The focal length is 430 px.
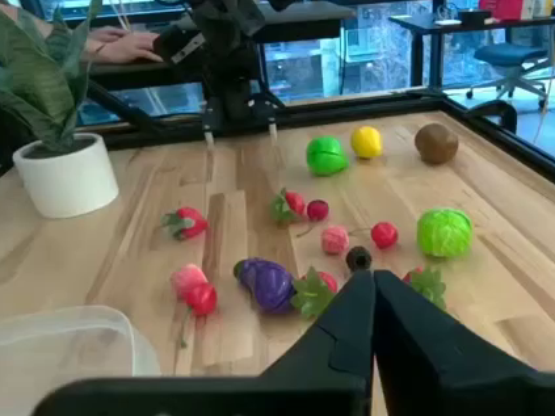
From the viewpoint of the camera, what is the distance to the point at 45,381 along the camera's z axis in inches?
12.48

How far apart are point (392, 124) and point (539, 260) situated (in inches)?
15.94

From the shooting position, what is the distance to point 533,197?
44.2 centimetres

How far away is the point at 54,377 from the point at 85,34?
1.185ft

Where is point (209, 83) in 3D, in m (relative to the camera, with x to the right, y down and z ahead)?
(-0.110, -0.207, 0.736)

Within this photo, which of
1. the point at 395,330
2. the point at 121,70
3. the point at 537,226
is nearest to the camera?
the point at 395,330

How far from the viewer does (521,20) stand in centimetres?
207.7

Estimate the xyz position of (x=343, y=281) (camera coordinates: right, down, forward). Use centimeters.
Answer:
(5.7, 6.3, 36.5)

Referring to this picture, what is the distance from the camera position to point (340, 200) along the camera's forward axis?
496mm

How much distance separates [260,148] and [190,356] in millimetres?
413

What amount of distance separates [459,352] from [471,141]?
0.613 m

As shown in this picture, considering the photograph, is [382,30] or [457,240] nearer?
[457,240]

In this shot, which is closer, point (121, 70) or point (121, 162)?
point (121, 162)

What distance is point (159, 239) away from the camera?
474 millimetres

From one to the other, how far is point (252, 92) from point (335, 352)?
771 millimetres

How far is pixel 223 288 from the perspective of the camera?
38.3cm

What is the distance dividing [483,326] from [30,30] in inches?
20.11

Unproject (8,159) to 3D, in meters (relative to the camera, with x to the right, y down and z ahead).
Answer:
(-0.414, -0.075, 0.727)

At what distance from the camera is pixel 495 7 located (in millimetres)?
2125

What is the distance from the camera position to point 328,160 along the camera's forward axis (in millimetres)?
542

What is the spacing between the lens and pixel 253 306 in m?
0.355

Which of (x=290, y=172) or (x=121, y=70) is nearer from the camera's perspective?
(x=290, y=172)

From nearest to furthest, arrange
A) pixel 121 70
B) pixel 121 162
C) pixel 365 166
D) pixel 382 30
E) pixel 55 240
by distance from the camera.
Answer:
pixel 55 240 → pixel 365 166 → pixel 121 162 → pixel 121 70 → pixel 382 30
